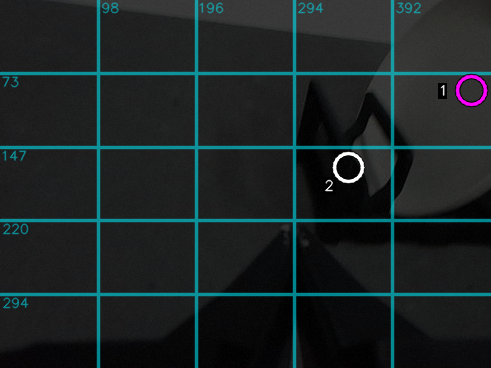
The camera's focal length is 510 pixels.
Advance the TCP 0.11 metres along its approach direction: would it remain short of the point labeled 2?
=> Yes.
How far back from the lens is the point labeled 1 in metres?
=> Relative to the camera, the point labeled 1 sits at a depth of 0.401 metres.
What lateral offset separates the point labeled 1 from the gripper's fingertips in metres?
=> The off-center distance of the point labeled 1 from the gripper centerline is 0.139 metres to the right.
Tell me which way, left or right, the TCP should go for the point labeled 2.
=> For alignment with the point labeled 2, the direction of travel is right.
